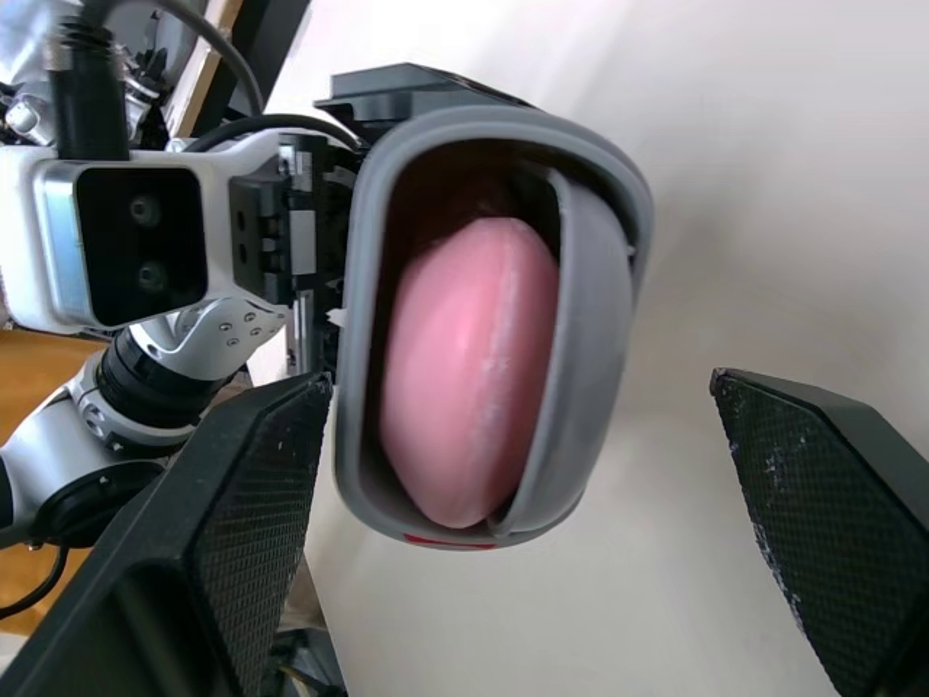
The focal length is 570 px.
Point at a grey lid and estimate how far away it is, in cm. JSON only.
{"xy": [601, 269], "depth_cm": 7.7}
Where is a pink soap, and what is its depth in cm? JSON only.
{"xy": [475, 308], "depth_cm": 7.4}
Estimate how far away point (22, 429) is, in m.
0.295
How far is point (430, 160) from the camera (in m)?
0.085
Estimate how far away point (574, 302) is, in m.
0.073
